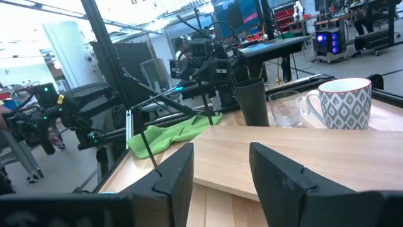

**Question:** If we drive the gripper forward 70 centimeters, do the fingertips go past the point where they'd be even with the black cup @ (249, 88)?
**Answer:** Yes

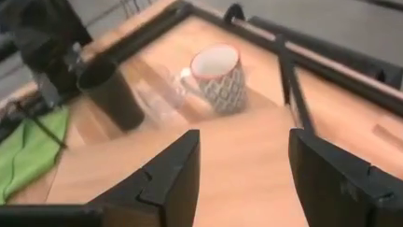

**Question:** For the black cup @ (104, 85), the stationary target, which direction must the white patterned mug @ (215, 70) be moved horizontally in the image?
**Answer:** left

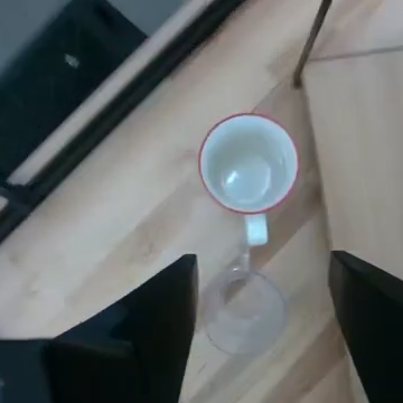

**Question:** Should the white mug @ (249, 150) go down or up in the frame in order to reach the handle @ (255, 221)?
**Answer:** down

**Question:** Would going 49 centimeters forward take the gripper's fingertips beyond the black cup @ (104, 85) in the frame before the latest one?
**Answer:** Yes

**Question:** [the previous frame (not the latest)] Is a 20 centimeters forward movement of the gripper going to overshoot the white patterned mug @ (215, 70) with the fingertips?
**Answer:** No

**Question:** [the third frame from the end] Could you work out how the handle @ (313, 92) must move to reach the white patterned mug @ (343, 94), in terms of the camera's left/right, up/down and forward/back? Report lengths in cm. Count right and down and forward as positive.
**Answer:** +1.5, +1.1, -7.1

